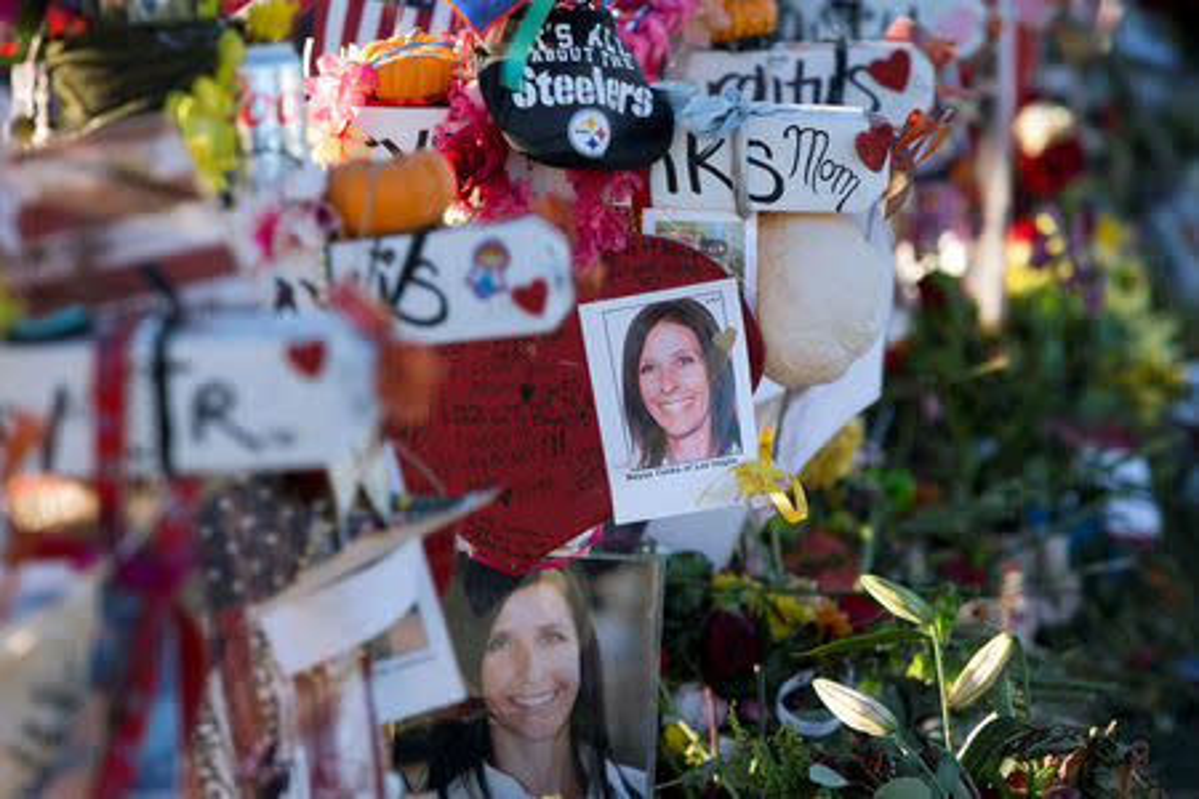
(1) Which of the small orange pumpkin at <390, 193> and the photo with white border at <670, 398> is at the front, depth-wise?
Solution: small orange pumpkin
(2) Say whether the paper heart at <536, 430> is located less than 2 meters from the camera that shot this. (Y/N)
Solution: Y
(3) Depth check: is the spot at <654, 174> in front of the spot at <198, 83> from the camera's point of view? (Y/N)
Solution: N
